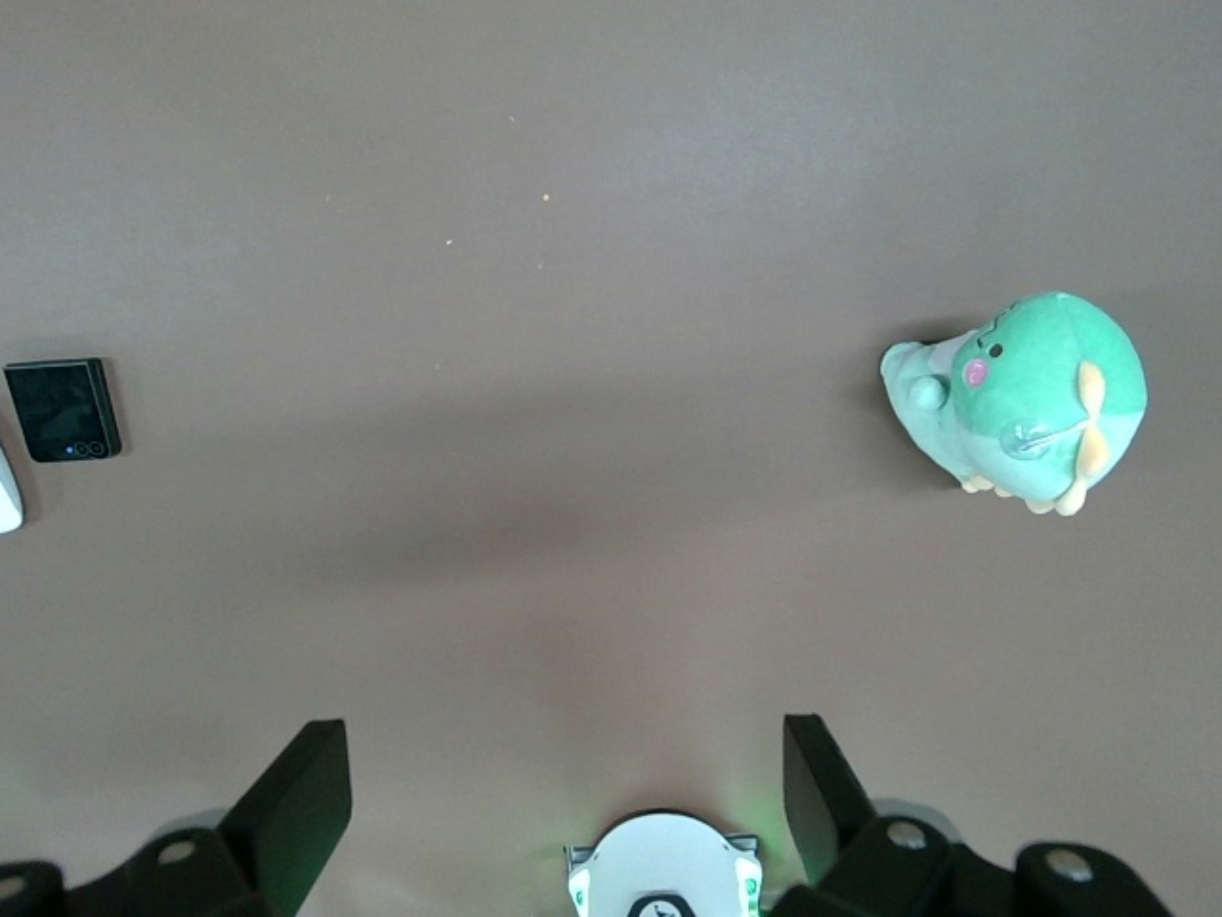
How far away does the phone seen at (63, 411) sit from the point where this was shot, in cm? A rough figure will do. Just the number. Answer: 60
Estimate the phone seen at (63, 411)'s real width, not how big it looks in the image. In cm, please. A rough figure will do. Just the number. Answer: 8
